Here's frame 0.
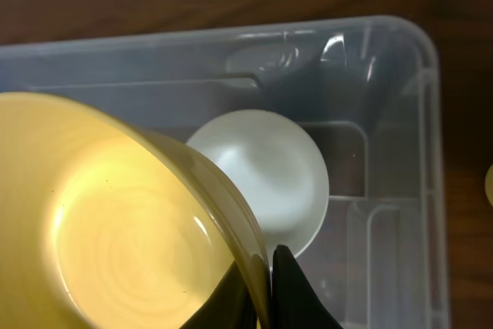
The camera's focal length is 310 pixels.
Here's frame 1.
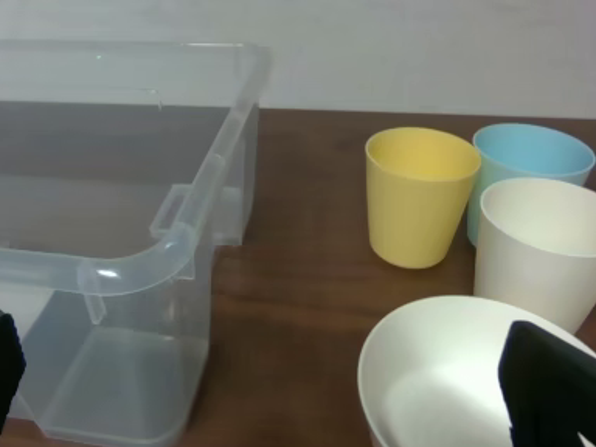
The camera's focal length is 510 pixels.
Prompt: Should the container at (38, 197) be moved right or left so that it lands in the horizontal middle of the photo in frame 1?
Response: right

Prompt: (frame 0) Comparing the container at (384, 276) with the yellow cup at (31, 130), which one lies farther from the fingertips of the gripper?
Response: container

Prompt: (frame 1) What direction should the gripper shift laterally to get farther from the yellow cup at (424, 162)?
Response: left

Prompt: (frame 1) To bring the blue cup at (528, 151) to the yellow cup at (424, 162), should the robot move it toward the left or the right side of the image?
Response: left

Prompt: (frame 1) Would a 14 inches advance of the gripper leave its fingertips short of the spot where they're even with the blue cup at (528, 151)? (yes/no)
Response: No

